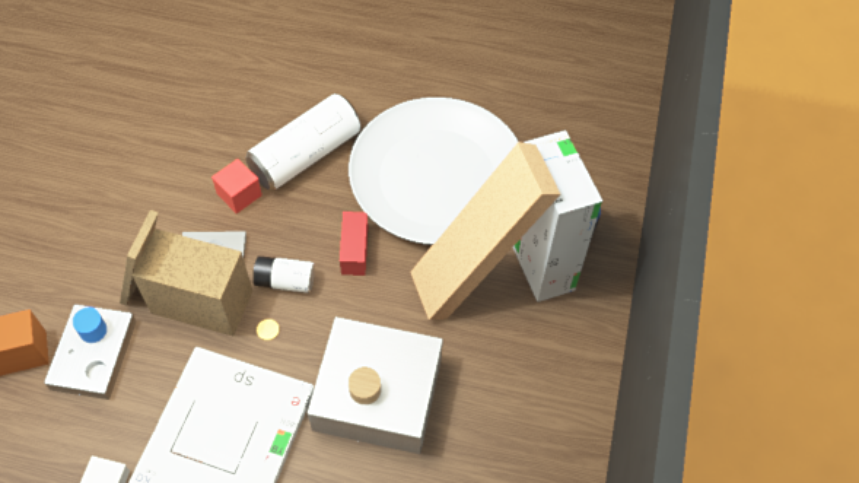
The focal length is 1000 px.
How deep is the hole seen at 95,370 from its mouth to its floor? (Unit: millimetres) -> 12
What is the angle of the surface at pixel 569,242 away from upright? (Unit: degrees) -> 0
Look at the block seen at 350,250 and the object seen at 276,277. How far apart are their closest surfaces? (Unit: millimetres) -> 28
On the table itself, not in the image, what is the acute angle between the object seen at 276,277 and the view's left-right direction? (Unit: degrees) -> 8
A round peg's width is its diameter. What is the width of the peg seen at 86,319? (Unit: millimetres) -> 29
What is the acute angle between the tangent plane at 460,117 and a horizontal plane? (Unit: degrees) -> 27
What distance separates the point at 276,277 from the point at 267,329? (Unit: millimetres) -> 55
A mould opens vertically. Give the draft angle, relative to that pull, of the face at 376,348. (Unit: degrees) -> 90
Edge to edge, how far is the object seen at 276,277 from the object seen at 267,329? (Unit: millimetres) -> 34
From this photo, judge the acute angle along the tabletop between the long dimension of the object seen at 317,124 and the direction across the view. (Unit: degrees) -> 42
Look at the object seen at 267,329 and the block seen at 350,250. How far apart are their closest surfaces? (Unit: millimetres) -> 89
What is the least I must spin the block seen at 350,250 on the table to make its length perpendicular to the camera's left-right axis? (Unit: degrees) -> 1
